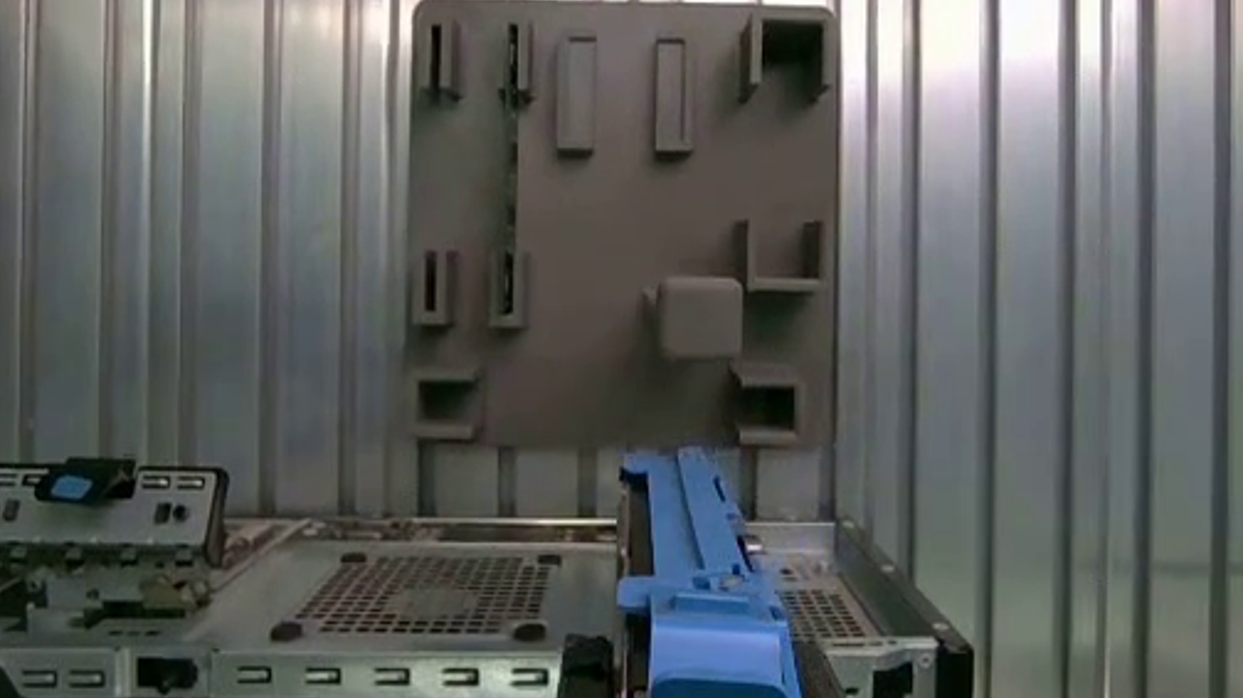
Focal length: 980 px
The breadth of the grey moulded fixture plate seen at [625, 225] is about 202 mm.
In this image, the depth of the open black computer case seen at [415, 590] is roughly 366 mm.
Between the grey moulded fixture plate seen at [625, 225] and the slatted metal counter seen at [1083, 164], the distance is 233 mm.
